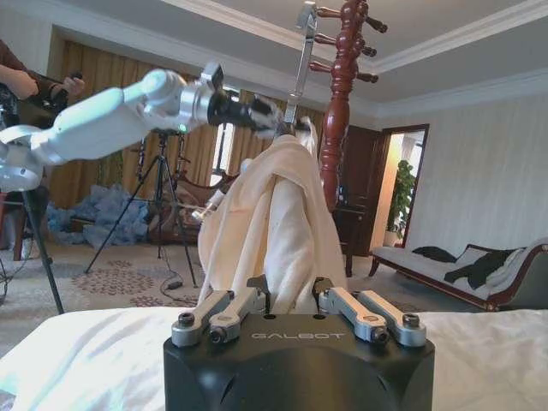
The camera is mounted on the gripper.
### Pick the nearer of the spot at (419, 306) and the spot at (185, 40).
The spot at (419, 306).

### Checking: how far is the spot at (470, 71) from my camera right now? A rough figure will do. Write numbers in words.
Twelve feet.

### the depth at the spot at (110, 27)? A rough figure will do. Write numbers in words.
Thirteen feet.

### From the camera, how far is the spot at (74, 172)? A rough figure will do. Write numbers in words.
Fourteen feet.

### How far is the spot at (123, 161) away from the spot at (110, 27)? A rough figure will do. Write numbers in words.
Five feet.

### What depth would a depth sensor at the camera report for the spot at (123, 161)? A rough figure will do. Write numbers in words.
Fourteen feet.

